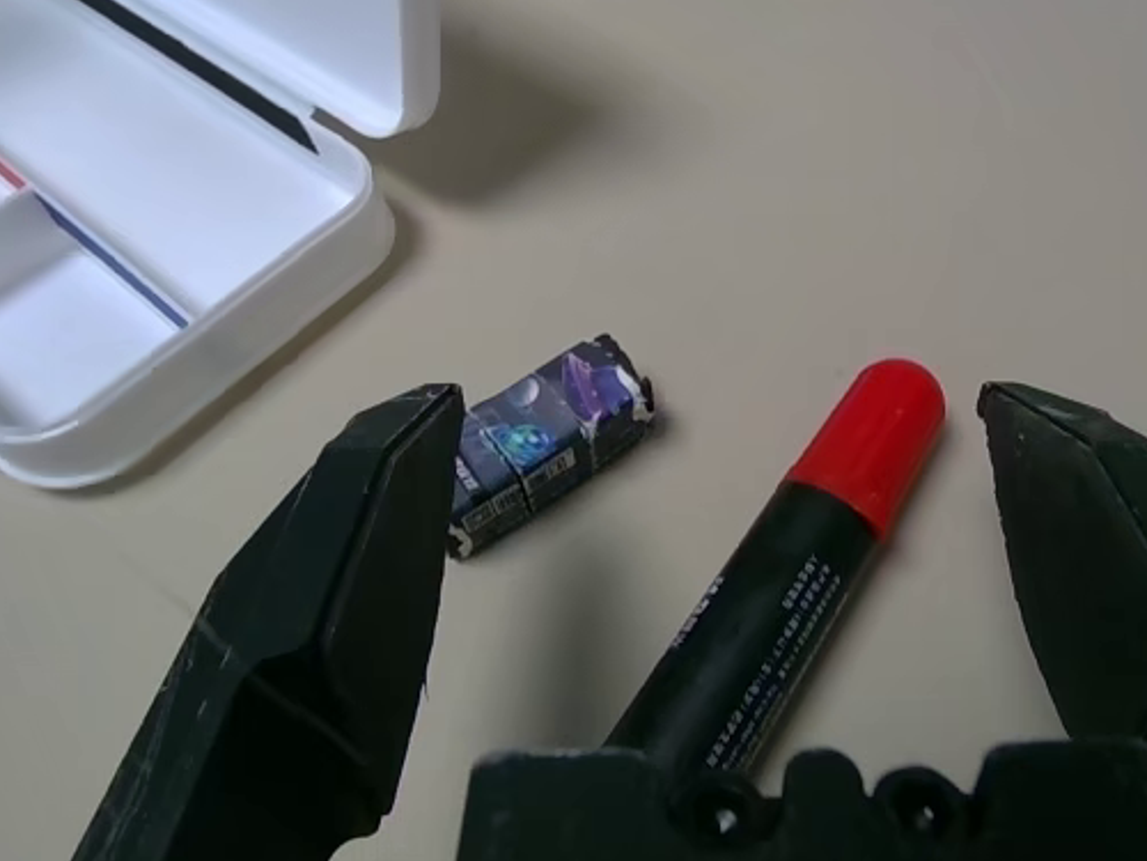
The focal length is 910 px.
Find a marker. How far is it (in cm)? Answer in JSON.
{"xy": [792, 561], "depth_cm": 12.6}
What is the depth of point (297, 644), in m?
0.075
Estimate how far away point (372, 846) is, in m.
0.122
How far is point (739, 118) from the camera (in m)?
0.204
